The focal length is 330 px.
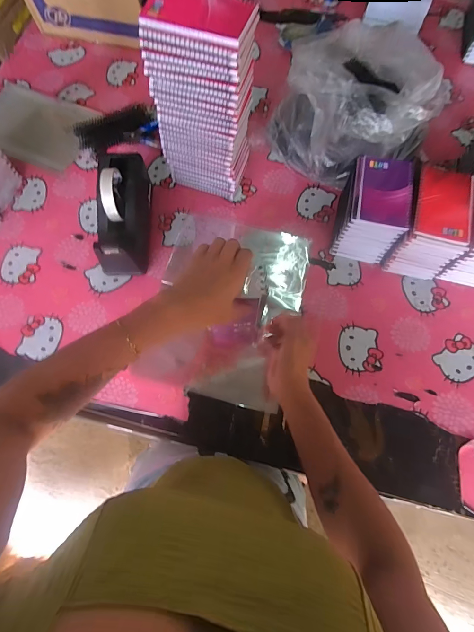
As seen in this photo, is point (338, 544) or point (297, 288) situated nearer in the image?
point (338, 544)

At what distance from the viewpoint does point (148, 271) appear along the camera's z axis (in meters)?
0.62

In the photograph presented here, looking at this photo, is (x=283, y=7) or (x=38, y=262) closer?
(x=38, y=262)

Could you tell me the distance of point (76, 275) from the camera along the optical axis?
0.62 meters

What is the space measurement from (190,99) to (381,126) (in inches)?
11.19

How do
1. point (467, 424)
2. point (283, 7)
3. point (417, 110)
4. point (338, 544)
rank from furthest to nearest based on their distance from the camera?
1. point (283, 7)
2. point (467, 424)
3. point (417, 110)
4. point (338, 544)

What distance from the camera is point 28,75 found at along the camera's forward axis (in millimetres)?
787

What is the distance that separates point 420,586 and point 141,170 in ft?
2.31

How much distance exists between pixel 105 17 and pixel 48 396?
2.973 ft

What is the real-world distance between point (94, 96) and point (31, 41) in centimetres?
26.4

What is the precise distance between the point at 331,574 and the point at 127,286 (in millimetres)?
524

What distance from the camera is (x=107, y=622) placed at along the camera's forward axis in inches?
6.84

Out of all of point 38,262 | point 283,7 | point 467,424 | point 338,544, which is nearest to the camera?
point 338,544

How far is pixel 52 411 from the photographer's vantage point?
33.7 cm

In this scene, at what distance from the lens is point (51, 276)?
0.61 m

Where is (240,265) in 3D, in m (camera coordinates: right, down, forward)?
(0.004, -0.067, 0.435)

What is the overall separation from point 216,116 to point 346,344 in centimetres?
42.3

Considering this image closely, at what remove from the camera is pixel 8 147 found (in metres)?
0.71

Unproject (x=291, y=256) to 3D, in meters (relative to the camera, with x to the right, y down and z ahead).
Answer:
(0.102, -0.111, 0.612)

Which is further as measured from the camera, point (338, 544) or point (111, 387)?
point (111, 387)

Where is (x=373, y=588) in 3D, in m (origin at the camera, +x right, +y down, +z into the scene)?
(0.140, 0.279, 0.336)

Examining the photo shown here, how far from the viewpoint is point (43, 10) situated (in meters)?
0.79

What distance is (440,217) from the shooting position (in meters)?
0.52
